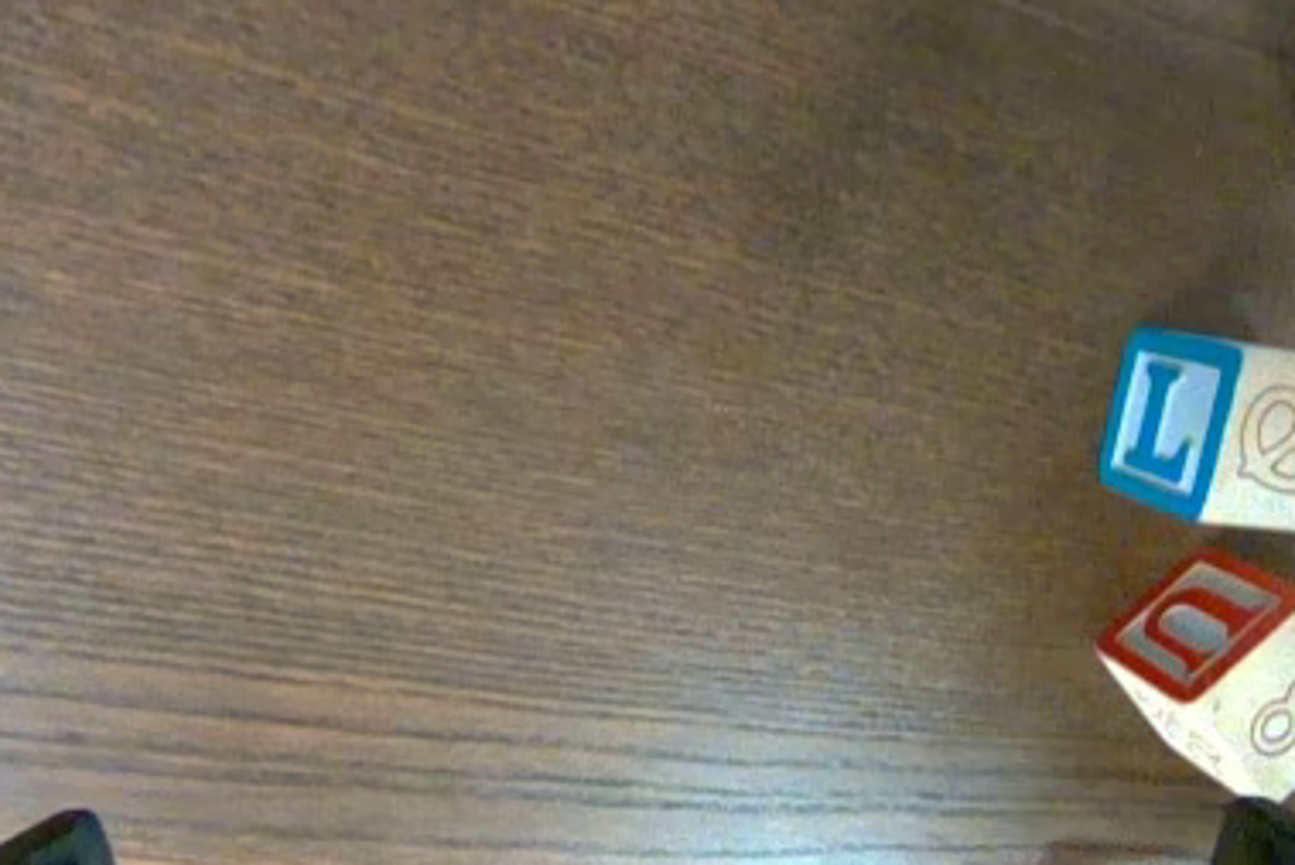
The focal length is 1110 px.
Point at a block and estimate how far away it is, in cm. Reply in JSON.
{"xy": [1242, 418], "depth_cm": 18.0}
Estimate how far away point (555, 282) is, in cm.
18.2
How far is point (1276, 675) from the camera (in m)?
0.194
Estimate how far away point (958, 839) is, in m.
0.224
